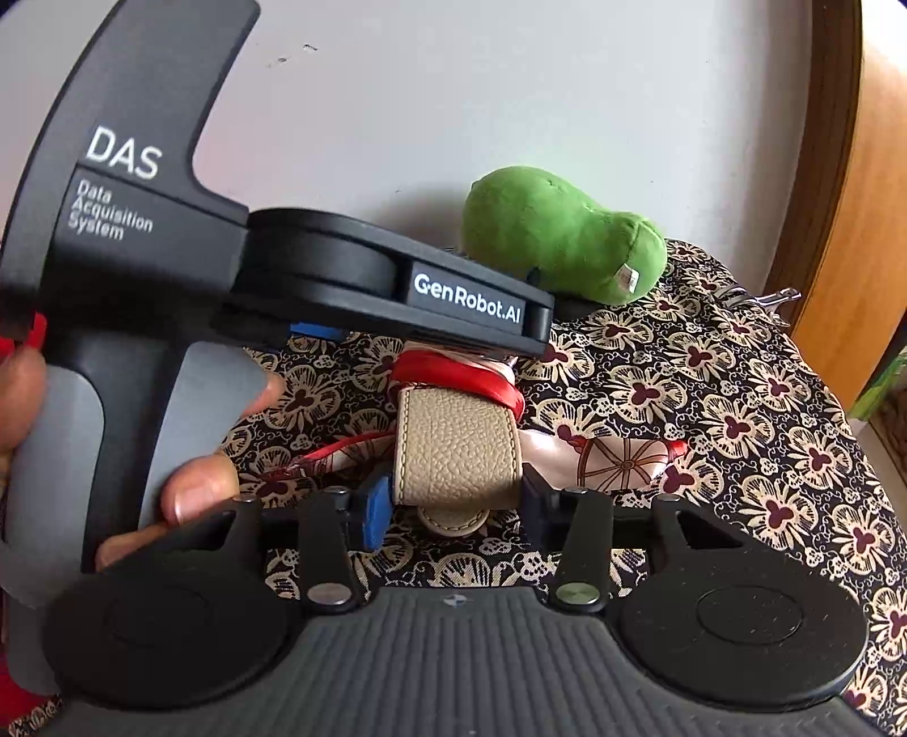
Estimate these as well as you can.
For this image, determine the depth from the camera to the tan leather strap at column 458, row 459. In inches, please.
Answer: ~5.1 inches.
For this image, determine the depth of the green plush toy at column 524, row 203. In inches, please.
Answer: ~9.6 inches.
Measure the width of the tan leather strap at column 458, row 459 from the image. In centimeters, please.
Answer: ~3.9 centimeters.
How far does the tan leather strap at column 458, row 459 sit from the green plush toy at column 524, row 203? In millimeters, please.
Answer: ~181 millimeters.
